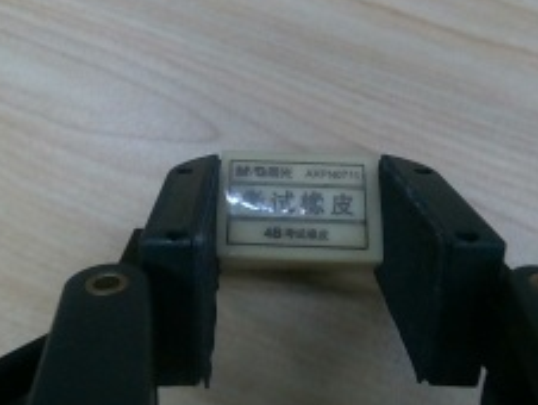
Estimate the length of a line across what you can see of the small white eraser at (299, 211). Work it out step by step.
Real size ≈ 2.0 cm
Edge pixels: (299, 156), (299, 268)
Size in the image = 268 − 156 = 112 px
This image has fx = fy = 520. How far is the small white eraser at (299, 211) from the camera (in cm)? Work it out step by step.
Distance = focal length × real size ÷ size in the image = 520 × 2.0 ÷ 112 = 9.3 cm
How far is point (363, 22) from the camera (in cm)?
13.1
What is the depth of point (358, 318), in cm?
10.6
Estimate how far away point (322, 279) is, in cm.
10.4
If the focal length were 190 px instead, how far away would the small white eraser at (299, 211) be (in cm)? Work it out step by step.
Distance = focal length × real size ÷ size in the image = 190 × 2.0 ÷ 112 = 3.4 cm
